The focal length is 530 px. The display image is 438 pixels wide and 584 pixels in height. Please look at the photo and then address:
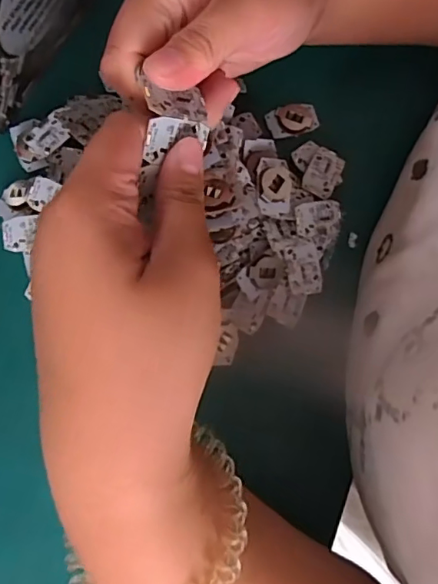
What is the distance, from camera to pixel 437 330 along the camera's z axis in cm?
22.2

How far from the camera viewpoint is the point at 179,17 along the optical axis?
0.634 feet

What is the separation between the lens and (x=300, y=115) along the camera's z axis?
0.989 feet

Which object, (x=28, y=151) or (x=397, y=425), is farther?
(x=28, y=151)

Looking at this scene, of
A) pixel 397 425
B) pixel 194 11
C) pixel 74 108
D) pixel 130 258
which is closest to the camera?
pixel 130 258

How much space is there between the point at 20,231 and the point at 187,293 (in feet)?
0.484

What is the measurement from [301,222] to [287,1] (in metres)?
0.115

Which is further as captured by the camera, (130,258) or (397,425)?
(397,425)

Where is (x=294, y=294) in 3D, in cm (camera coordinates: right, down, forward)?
(4.0, -0.1, 29.3)

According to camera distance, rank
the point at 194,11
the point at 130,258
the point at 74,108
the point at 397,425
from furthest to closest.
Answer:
the point at 74,108 → the point at 397,425 → the point at 194,11 → the point at 130,258

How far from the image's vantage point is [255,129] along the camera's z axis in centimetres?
29.5

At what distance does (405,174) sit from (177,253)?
0.550 feet

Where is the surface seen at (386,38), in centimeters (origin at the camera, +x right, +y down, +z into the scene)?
(9.1, -13.8, 27.5)

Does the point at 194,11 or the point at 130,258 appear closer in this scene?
the point at 130,258

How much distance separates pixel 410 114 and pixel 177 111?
0.228 meters

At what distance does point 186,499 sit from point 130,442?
0.091 ft

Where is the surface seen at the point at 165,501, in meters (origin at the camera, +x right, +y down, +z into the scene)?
(-0.016, 0.059, 0.167)

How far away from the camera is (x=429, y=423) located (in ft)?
0.658

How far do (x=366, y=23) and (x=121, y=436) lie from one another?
226 millimetres

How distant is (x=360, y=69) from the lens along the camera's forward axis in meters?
0.337

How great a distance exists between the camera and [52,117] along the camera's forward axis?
0.280 metres

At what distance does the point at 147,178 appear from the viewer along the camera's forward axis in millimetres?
192

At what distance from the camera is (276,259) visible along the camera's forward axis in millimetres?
284
